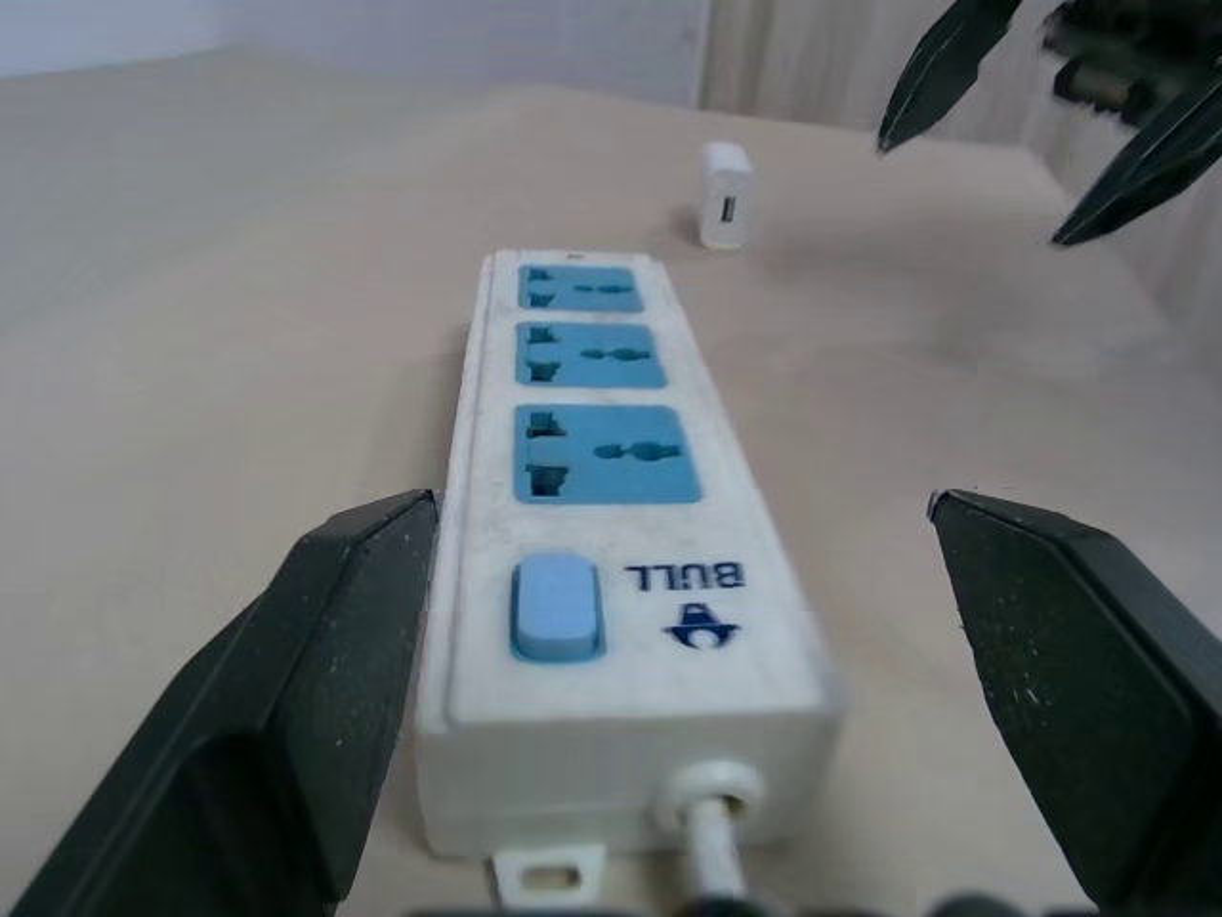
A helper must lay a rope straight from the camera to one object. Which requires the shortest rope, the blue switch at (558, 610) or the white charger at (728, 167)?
The blue switch
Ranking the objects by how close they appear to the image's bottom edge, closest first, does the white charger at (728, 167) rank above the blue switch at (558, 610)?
No
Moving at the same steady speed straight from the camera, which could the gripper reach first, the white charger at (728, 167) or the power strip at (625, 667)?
The power strip
